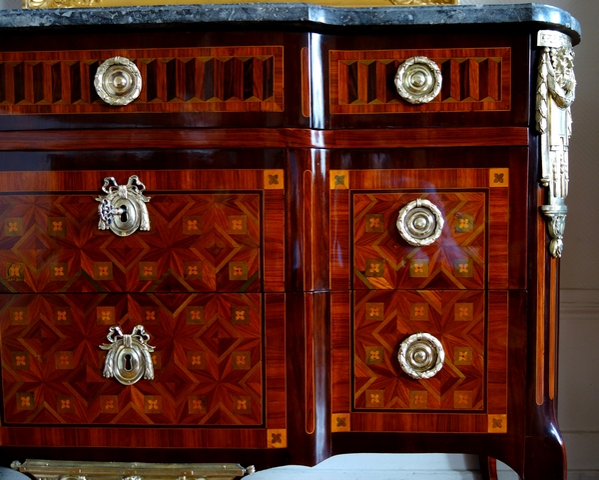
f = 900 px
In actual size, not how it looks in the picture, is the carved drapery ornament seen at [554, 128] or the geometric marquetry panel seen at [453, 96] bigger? the carved drapery ornament
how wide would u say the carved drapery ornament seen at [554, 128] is about 0.05 metres
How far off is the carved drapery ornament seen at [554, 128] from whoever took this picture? about 1.36 metres
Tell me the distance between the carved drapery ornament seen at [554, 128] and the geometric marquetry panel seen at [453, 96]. about 0.16 metres
